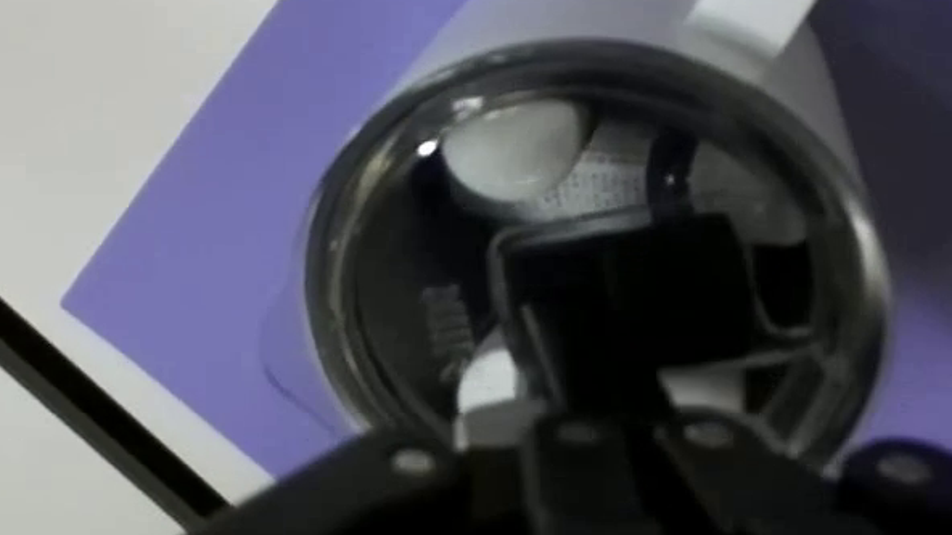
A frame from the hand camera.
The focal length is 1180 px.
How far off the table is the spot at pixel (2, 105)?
About 0 inches.
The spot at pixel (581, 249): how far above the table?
About 4 inches.
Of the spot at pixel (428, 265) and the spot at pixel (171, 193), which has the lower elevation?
The spot at pixel (171, 193).
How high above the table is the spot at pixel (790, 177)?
About 4 inches.
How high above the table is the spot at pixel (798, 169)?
About 4 inches.
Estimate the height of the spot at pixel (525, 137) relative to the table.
About 4 inches.
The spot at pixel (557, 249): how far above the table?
About 4 inches.
